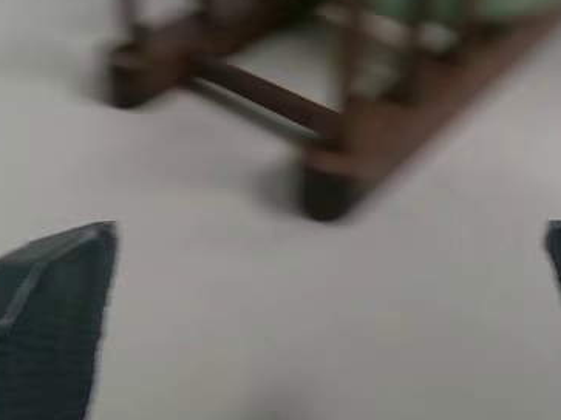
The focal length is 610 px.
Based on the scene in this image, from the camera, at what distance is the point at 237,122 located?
0.21m

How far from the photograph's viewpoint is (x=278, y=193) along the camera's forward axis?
185mm

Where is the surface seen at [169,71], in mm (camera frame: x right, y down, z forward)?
(-38, -48, 211)

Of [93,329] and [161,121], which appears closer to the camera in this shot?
[93,329]

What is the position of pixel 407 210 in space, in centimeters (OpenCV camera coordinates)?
(3.8, 0.0, 18.3)

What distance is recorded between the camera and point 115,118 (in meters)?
0.21

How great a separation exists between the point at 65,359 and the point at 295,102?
0.434 ft

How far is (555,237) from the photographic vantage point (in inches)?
3.96

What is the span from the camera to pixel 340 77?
170 mm

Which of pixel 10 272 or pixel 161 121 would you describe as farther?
pixel 161 121

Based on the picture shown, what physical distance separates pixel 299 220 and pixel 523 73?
0.12 metres

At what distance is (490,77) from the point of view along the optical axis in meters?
0.21

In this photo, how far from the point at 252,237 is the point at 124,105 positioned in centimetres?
7.6

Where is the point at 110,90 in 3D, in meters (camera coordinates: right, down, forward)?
(-0.059, -0.042, 0.211)

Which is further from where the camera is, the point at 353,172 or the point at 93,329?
the point at 353,172

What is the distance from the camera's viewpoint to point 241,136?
8.04 inches

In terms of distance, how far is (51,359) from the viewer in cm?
7.4

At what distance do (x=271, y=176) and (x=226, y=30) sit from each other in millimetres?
66

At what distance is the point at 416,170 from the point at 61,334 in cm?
14.1

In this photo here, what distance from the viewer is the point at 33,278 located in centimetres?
7.1
